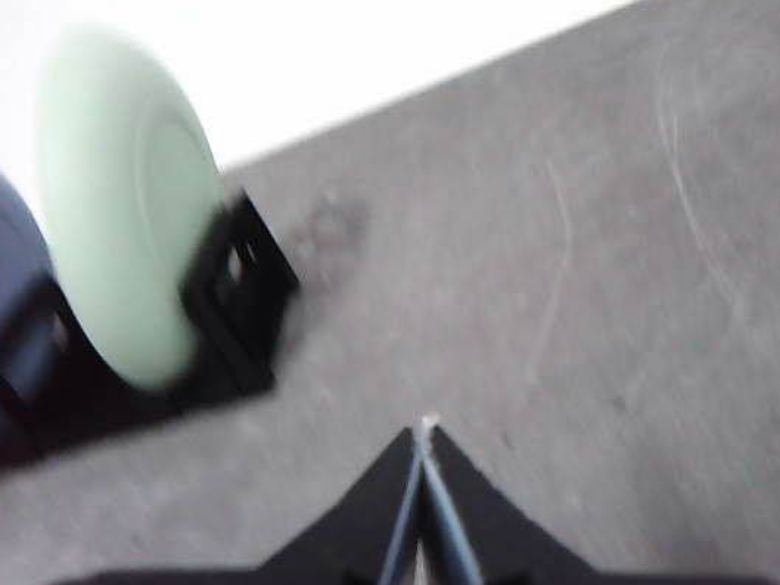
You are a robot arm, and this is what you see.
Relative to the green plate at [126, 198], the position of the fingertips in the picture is lower.
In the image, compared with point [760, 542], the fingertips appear higher.
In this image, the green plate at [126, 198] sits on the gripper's left.
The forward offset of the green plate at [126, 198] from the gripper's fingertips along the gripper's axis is 8 inches.
